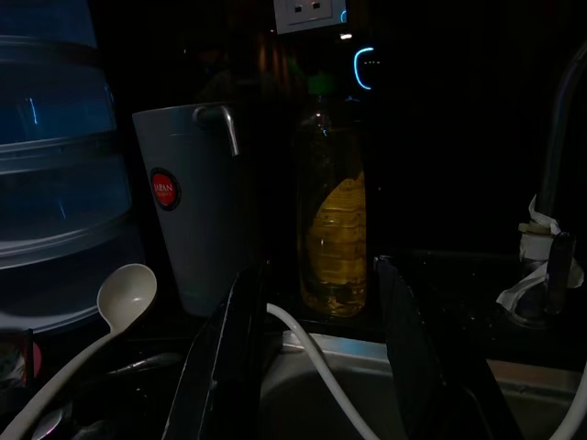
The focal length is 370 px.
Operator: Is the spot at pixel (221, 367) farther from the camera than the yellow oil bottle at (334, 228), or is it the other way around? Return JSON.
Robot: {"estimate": "yellow oil bottle at (334, 228)"}
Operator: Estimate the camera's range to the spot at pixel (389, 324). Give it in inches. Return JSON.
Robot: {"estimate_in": 3.8}
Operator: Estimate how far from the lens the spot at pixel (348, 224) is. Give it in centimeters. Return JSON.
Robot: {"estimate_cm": 40.2}
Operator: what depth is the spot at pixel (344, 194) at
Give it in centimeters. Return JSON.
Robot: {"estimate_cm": 39.4}
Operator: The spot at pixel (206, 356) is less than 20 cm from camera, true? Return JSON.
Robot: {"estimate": true}
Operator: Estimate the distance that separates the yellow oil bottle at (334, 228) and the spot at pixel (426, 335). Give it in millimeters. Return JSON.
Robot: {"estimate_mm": 336}
